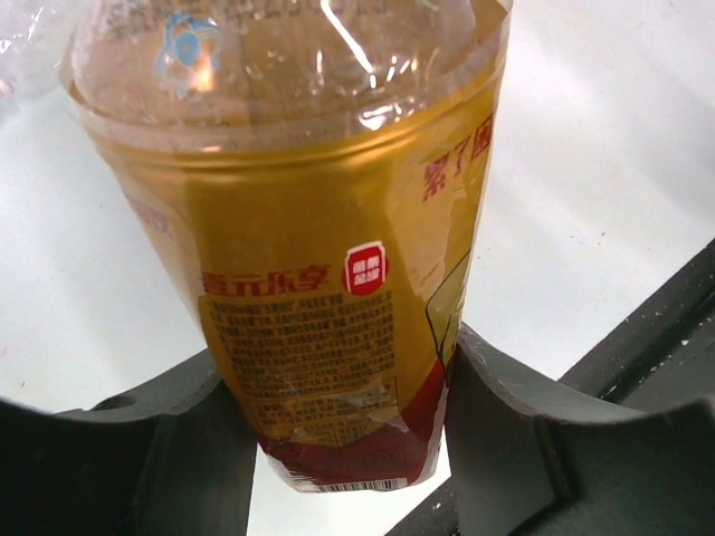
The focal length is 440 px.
1. Can you measure the point at x=132, y=285 to the point at x=335, y=299?
(A) 0.439 m
(B) 0.681 m
(C) 0.283 m
(C)
2. What's the distance from my viewpoint to the point at x=676, y=101?
(A) 0.189 m
(B) 0.373 m
(C) 0.734 m
(D) 0.096 m
(B)
3. Less than 0.04 m from the camera: is that where the point at x=335, y=299 is?
(A) Yes
(B) No
(B)
4. Which object, the point at x=528, y=433 or the point at x=132, y=285, has more distance to the camera?
(A) the point at x=132, y=285
(B) the point at x=528, y=433
(A)
